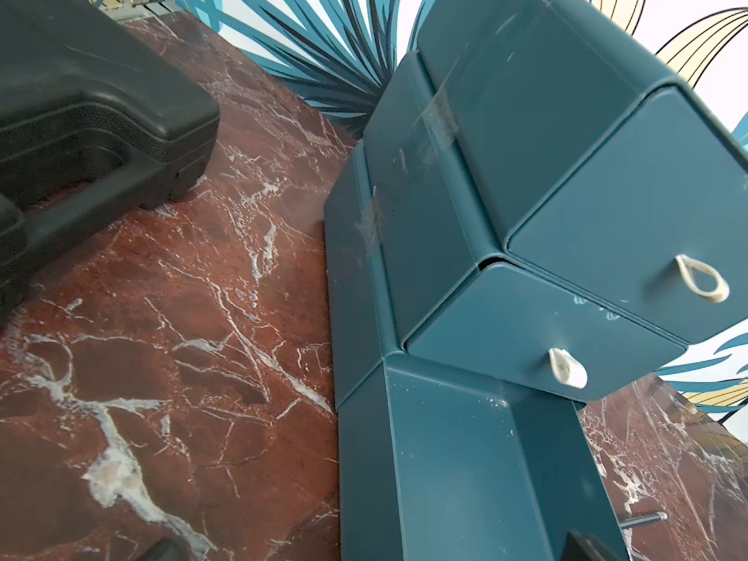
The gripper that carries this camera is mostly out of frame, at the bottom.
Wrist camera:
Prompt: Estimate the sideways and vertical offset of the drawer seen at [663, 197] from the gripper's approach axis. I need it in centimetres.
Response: It's 11.4 cm right and 6.1 cm up.

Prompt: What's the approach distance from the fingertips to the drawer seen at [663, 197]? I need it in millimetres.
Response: 98 mm more.

